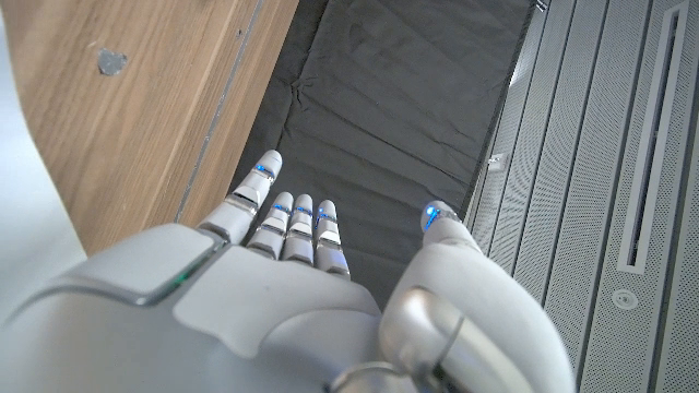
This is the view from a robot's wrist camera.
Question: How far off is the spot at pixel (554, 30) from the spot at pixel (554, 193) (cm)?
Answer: 120.8 centimeters

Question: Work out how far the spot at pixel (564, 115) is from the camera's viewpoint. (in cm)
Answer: 148.7 centimeters

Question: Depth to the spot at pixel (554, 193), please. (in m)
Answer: 1.398 meters

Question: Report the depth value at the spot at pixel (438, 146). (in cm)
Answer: 93.8 centimeters

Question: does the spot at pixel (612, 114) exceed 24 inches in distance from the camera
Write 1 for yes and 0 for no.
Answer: 1

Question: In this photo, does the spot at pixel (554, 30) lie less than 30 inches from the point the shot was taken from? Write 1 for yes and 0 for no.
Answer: 0

